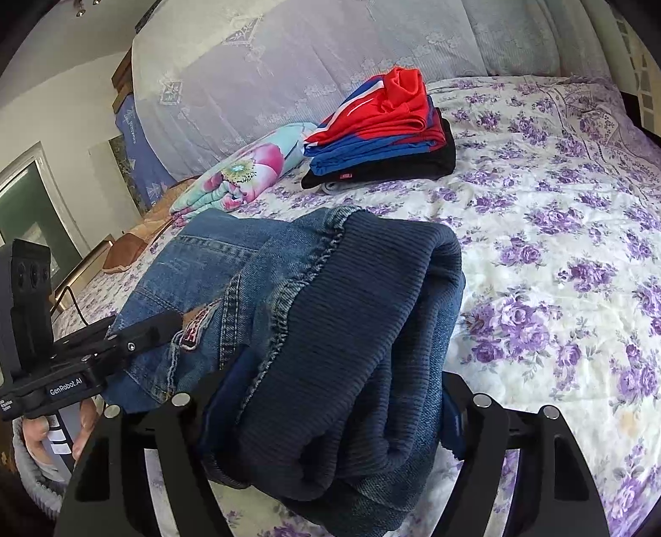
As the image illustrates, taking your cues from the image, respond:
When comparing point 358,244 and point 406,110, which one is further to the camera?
point 406,110

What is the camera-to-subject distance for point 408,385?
0.081m

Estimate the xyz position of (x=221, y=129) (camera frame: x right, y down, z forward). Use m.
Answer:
(-0.456, -0.590, 0.921)

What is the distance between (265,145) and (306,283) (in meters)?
0.701

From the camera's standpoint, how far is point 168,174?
3.979 ft

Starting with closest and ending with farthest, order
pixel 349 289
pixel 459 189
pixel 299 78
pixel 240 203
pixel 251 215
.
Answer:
1. pixel 349 289
2. pixel 459 189
3. pixel 251 215
4. pixel 240 203
5. pixel 299 78

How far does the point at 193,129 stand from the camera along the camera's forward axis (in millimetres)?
940

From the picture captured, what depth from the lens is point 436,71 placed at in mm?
519

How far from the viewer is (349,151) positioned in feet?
1.323

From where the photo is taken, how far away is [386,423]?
0.248ft

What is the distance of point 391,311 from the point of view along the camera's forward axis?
81 mm

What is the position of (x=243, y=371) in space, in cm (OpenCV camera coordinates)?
(-3.3, 3.8, 8.9)

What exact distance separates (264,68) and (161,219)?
2.190 feet

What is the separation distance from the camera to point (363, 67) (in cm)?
61.5

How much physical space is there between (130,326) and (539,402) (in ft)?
0.780

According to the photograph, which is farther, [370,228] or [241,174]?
[241,174]

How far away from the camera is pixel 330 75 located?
671 millimetres

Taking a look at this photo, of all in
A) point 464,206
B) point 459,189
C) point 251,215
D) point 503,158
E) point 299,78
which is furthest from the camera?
point 299,78

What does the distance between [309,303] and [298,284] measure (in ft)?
0.036

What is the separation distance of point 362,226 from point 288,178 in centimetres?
64.6

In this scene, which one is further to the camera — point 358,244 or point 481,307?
point 481,307

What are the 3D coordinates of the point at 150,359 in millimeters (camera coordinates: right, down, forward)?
(-100, 49, 112)

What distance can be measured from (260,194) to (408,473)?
649 millimetres
